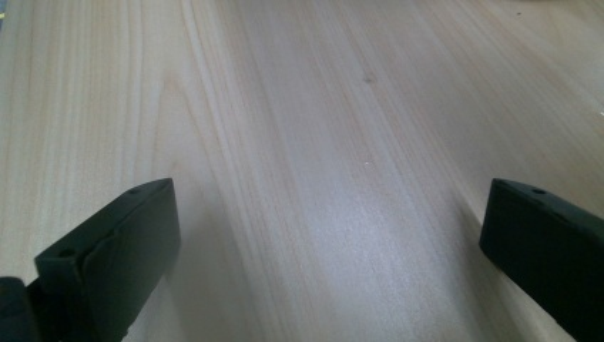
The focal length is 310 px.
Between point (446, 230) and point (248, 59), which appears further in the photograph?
point (248, 59)

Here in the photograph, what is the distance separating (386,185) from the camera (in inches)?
4.15

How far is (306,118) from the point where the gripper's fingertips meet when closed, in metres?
0.028

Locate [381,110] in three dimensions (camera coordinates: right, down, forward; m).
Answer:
(0.031, -0.023, 0.120)

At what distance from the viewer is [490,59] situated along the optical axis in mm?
132

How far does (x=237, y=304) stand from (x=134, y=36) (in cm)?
12.5

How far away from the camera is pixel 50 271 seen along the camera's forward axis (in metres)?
0.047

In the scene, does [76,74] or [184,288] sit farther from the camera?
[76,74]

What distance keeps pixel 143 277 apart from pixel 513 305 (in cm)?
9.9

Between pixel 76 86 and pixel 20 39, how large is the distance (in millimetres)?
44

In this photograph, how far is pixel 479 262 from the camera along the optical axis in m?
0.094

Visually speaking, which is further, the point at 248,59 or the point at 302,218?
the point at 248,59

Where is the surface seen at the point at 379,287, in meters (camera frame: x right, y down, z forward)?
(0.023, 0.034, 0.091)

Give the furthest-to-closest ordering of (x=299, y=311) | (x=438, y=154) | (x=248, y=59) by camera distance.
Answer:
(x=248, y=59) > (x=438, y=154) > (x=299, y=311)

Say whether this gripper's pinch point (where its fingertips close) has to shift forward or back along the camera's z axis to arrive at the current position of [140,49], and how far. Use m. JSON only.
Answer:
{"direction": "forward", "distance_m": 0.023}

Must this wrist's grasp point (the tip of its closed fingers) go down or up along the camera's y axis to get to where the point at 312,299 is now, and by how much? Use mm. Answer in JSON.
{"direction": "down", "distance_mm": 31}

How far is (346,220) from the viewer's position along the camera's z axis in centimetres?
10.0

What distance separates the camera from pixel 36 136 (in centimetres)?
11.5

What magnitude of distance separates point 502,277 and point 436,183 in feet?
0.111

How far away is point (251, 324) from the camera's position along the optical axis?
3.40 inches

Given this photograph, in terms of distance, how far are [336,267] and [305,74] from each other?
0.255 ft

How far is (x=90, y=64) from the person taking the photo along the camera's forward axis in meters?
0.132

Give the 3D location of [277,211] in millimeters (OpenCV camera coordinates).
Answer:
(-8, 13, 101)

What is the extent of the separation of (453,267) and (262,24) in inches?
4.94

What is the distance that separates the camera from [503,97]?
0.402ft

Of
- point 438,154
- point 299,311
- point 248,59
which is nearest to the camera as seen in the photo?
point 299,311

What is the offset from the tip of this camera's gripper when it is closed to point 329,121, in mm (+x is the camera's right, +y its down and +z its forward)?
(2, -25, 5)
